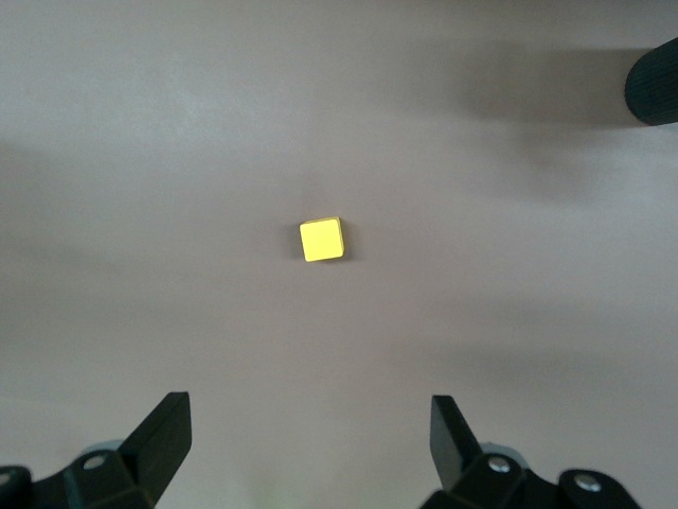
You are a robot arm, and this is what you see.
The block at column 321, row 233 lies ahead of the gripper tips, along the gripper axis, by 38cm.
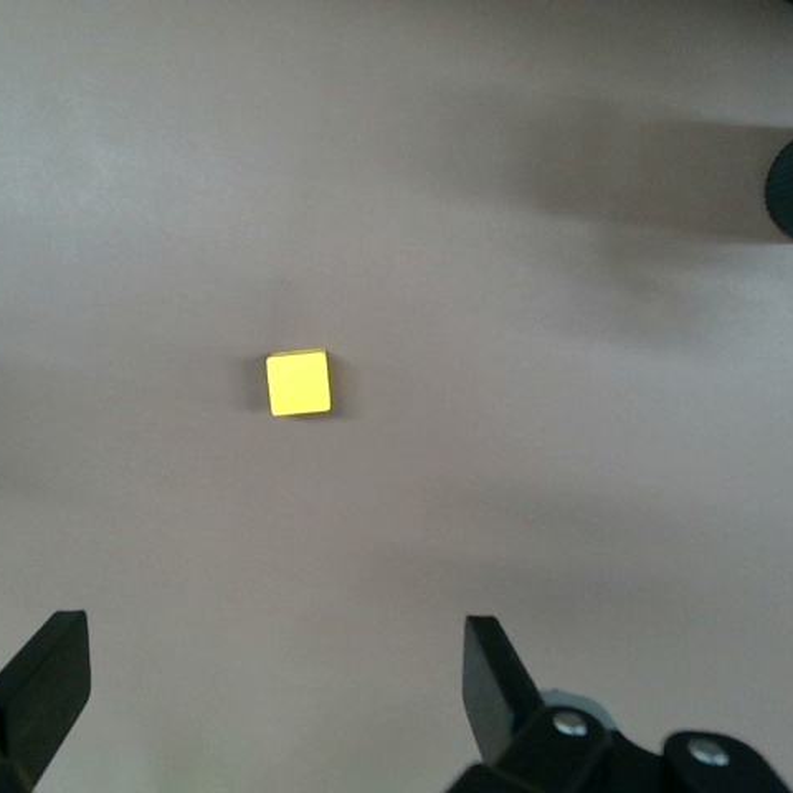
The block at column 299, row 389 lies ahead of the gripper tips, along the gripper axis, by 38cm.
